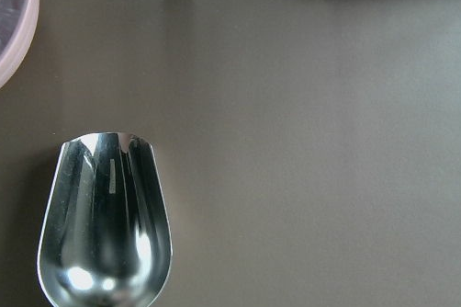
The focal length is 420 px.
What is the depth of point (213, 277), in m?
0.362
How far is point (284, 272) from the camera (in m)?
0.368
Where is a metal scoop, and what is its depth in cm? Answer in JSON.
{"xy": [104, 236], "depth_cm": 33.1}
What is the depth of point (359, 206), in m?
0.376
